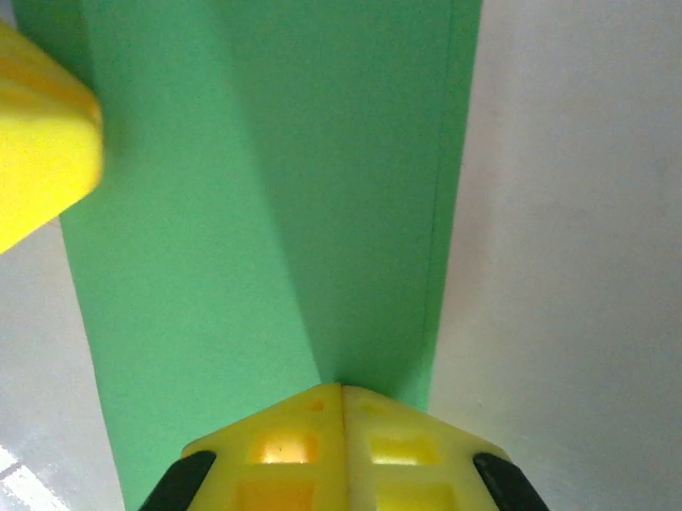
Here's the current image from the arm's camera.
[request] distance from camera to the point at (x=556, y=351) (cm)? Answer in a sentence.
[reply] Measured from the camera, the point at (x=556, y=351) is 6.9 cm away.
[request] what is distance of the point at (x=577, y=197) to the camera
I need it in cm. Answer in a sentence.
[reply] From where the picture was taken, the point at (x=577, y=197) is about 5.9 cm away.
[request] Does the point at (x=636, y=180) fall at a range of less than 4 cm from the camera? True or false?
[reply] false
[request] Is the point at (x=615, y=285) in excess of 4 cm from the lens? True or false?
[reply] true
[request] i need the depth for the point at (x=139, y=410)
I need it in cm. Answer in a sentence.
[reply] The z-distance from the camera to the point at (x=139, y=410) is 13.4 cm.
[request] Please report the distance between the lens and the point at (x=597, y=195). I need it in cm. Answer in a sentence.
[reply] Measured from the camera, the point at (x=597, y=195) is 5.8 cm away.
